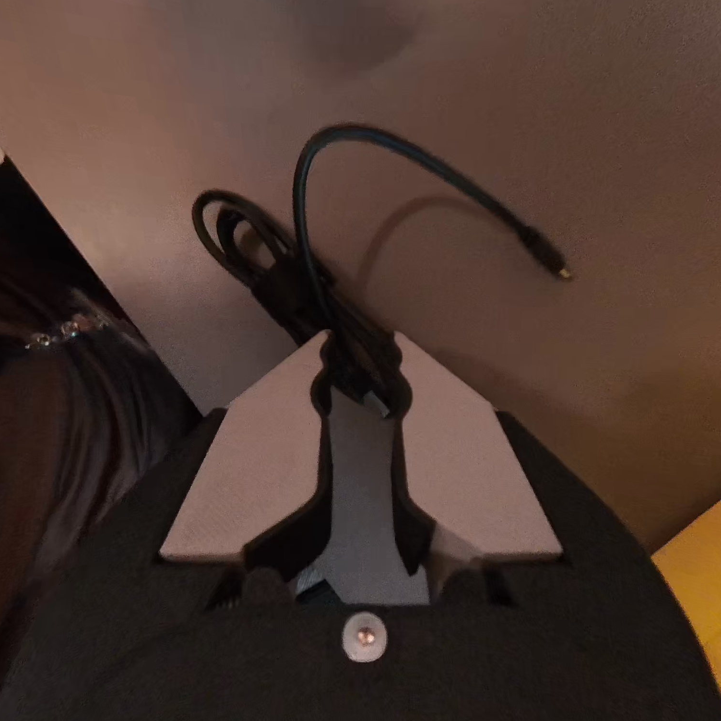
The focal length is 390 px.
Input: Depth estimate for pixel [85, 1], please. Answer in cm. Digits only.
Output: 18.4
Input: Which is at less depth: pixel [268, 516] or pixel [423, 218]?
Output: pixel [268, 516]
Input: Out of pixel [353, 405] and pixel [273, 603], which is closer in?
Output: pixel [273, 603]
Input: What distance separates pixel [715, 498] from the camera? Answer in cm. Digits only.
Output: 18.8
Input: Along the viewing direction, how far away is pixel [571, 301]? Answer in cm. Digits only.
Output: 18.5
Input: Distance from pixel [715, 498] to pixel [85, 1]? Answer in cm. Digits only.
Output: 38.2
